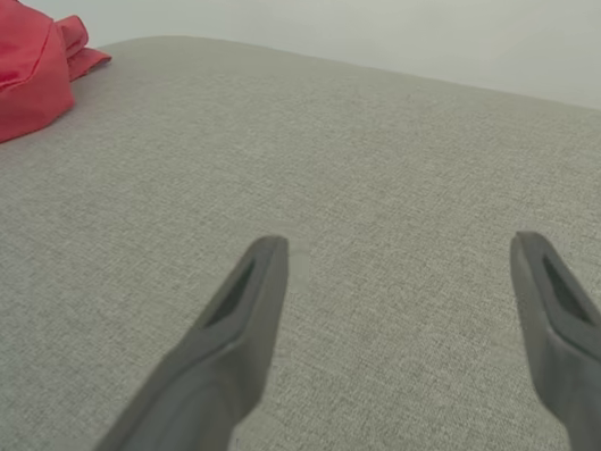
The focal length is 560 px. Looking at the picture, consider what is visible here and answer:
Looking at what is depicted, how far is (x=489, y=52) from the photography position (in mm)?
571

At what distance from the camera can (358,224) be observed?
0.903 ft

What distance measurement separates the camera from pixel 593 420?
68 millimetres

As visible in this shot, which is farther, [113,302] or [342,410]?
[113,302]

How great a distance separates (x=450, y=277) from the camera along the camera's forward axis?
23.4cm

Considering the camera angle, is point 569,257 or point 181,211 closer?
point 569,257

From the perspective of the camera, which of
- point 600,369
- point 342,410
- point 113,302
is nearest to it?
point 600,369

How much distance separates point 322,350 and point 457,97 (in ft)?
0.863

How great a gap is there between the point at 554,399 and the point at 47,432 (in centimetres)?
19.7

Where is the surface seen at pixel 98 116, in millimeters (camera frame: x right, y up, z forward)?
(-140, 78, 438)

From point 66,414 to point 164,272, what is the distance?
7.3cm

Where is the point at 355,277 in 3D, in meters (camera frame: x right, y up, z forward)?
(0.024, -0.023, 0.246)

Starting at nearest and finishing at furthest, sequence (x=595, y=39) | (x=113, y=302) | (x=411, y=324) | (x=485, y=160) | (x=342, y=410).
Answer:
1. (x=342, y=410)
2. (x=411, y=324)
3. (x=113, y=302)
4. (x=485, y=160)
5. (x=595, y=39)

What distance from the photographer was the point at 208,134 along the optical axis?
0.383m

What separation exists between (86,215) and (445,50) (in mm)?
432

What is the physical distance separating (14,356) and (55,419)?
0.044 meters

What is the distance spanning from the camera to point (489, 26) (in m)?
0.559

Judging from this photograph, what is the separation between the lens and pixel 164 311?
0.833 feet

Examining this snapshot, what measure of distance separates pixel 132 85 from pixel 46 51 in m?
0.070

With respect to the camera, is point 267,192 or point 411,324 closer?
point 411,324

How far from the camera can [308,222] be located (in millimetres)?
284

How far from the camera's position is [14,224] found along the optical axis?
0.332 meters

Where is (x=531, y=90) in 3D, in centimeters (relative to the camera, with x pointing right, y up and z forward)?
(24.2, 14.5, 55.7)
